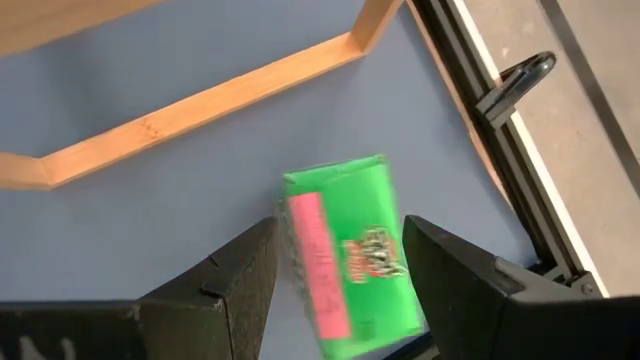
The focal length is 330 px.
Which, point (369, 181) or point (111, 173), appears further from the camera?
point (111, 173)

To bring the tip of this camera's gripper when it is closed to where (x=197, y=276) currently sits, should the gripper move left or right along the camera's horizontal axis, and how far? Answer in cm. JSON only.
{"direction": "left", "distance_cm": 3.5}

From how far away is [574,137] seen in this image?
3.999ft

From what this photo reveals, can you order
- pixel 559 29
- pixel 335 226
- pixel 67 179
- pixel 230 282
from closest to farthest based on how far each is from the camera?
1. pixel 230 282
2. pixel 335 226
3. pixel 67 179
4. pixel 559 29

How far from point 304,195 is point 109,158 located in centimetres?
16.6

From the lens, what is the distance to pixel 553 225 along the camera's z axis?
0.26m

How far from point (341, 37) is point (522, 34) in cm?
132.3

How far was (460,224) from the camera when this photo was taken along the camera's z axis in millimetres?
261

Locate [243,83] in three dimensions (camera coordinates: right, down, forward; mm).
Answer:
(-55, -69, 238)

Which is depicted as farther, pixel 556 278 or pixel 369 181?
pixel 556 278

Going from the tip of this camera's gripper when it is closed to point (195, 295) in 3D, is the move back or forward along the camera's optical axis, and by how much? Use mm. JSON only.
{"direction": "back", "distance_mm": 50}

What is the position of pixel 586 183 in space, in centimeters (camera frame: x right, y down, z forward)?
(100.5, 2.4, 120.4)

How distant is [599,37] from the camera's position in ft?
4.20

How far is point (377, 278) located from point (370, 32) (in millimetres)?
170

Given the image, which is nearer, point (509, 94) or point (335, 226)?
point (335, 226)

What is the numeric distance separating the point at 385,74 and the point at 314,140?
0.08 metres

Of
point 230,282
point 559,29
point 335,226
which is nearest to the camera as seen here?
point 230,282

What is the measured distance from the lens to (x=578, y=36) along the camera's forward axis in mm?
1268

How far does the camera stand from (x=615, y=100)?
1.26 meters

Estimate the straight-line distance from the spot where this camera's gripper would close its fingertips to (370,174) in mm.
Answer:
32

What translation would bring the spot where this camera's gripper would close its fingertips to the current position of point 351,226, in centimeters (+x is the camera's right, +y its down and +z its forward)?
(0.3, 0.1, 2.1)

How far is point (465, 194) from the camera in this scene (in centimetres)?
26.3

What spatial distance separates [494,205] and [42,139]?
343 millimetres

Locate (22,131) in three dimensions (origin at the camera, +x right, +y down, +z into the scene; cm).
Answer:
(-20.4, -3.1, 22.2)

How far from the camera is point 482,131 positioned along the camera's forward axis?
26.5 cm

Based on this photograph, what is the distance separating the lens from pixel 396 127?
26.0 centimetres

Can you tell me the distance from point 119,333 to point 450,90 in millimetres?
281
